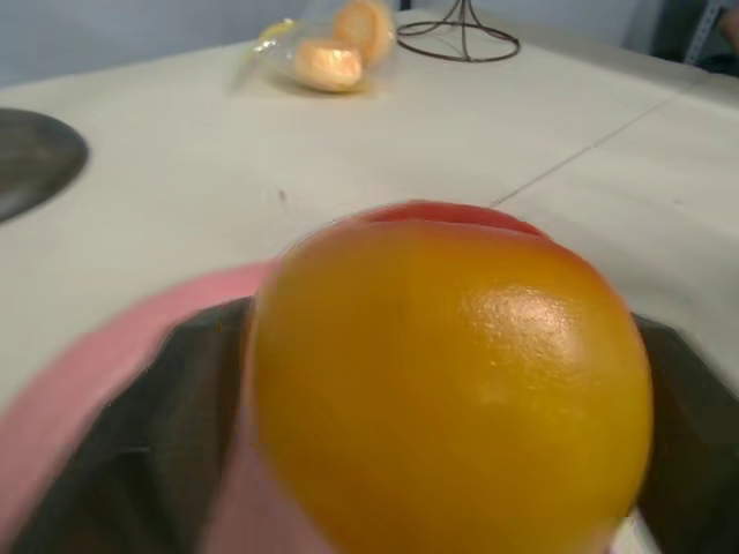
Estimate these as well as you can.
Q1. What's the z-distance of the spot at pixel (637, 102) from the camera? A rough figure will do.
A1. 48 cm

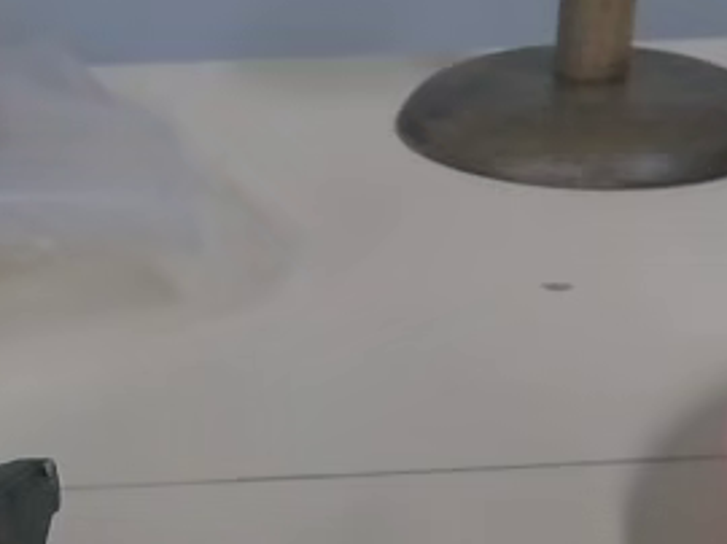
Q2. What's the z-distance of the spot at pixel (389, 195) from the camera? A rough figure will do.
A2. 42 cm

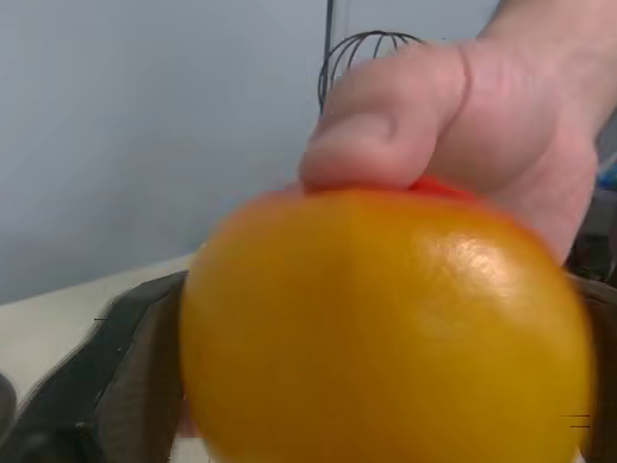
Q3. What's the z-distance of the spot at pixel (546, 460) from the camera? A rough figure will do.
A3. 6 cm

